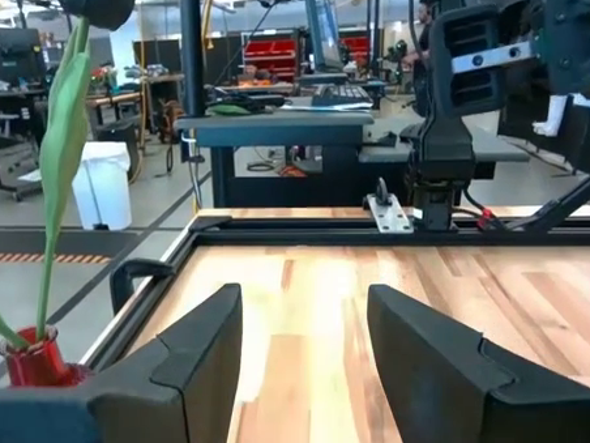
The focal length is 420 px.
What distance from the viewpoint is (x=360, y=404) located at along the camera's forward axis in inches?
13.59

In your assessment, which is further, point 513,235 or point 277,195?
point 277,195

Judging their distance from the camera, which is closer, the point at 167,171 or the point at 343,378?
the point at 343,378

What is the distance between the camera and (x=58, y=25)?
4502mm

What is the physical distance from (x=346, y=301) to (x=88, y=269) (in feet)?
7.29

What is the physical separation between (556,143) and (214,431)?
4.63 metres

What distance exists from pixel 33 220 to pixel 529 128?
4.60 meters

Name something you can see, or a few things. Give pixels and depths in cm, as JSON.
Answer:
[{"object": "red vase", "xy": [43, 362], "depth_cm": 22.1}]

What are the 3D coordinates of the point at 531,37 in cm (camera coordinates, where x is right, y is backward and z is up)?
(13.3, -24.5, 10.3)

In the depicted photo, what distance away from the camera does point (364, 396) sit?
0.35m

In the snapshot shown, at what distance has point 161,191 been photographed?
375.6 centimetres

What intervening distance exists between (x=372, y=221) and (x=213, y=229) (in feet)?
0.83

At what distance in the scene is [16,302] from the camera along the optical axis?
2.00 meters

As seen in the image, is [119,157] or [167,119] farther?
[167,119]

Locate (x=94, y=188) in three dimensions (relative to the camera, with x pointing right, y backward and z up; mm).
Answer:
(-1352, -2761, 220)

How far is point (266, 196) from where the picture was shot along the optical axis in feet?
3.74

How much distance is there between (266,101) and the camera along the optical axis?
1.11 m

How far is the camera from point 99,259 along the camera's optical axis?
8.053 feet
